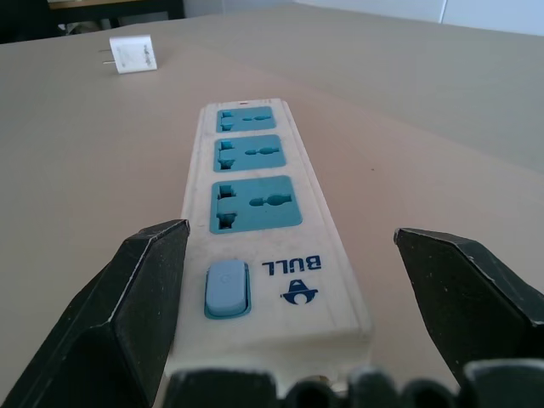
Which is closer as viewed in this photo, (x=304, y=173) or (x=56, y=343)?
(x=56, y=343)

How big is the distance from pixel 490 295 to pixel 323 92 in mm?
311

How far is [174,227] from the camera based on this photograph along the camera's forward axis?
0.310 ft

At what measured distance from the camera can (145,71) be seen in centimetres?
41.6

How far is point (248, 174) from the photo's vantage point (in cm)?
14.5

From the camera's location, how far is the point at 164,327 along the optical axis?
0.259 ft

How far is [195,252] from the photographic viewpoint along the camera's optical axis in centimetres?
10.8

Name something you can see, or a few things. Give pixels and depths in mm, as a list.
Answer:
- white charger [132, 54]: 396 mm

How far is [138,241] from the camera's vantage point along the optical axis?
0.08m

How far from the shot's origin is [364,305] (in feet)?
0.30

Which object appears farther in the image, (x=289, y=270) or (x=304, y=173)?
(x=304, y=173)

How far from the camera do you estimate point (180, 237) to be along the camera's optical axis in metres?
0.10

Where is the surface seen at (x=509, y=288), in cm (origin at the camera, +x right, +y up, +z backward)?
(4.6, -1.6, -6.3)

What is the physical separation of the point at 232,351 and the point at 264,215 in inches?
2.09

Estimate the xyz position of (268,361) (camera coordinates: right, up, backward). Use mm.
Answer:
(0, -40, -85)

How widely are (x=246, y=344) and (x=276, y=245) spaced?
3.6cm

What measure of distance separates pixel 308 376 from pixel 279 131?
0.12 meters

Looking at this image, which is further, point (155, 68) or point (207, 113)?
point (155, 68)
